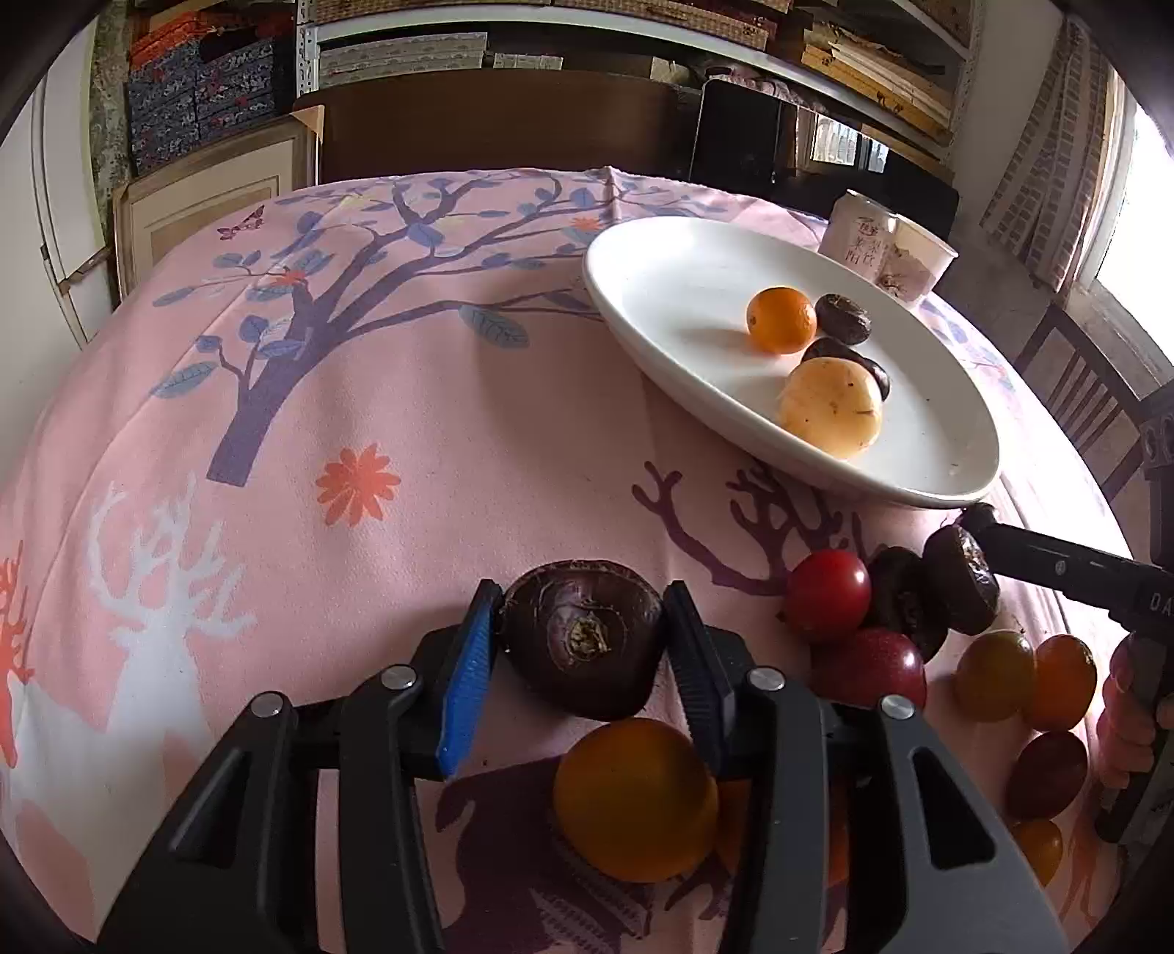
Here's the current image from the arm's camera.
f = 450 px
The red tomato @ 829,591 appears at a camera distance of 115 millimeters.
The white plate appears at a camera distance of 250 millimeters.
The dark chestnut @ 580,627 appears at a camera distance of 102 millimeters.
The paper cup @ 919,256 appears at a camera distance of 289 millimeters.
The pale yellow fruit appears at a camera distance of 150 millimeters.
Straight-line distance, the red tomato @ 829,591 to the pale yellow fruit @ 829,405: 73 millimeters.
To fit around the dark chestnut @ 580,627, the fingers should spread 41 millimeters.
